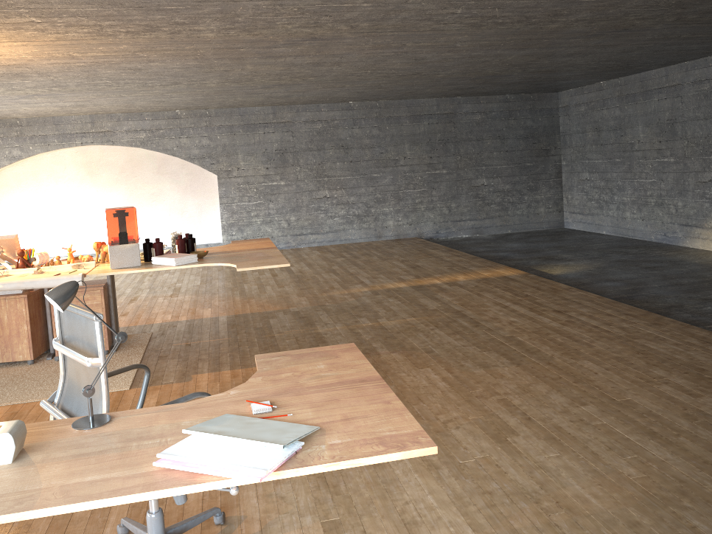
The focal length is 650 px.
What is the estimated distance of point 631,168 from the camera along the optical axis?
33.9 ft

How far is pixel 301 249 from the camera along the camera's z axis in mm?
11285

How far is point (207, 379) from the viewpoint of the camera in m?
4.58

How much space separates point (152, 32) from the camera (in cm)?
480

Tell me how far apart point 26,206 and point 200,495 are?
944cm

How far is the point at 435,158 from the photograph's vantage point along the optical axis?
11.9 metres

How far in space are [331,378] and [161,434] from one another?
570mm

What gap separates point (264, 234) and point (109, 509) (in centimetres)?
866

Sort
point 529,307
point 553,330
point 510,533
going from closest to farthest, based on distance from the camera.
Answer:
1. point 510,533
2. point 553,330
3. point 529,307

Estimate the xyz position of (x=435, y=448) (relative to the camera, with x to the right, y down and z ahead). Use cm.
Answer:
(19, 43, 158)

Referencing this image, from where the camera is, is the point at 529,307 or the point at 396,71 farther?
the point at 396,71

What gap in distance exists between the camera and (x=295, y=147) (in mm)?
11298

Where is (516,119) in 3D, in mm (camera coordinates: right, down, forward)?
(3020, -2781, 12079)

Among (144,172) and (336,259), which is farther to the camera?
(144,172)

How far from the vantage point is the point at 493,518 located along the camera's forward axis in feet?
8.67

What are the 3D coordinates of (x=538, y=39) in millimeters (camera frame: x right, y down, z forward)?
(1798, -2236, 6252)

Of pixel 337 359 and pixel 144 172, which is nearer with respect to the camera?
pixel 337 359

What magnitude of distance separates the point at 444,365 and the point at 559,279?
3.56m

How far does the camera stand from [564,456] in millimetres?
3116

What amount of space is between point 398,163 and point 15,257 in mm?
7490

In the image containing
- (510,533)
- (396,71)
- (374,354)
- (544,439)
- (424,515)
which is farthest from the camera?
(396,71)

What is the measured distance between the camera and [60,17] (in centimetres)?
418

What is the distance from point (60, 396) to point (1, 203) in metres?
9.79
